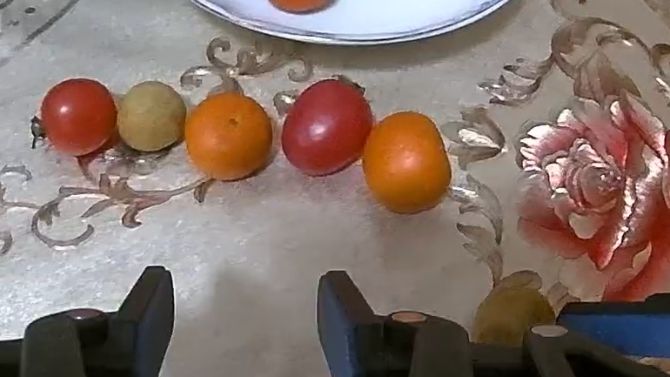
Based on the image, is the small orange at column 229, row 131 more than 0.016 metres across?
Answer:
yes
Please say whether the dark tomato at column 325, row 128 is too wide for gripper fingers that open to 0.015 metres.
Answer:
yes
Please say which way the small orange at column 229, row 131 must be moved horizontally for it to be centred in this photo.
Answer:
right
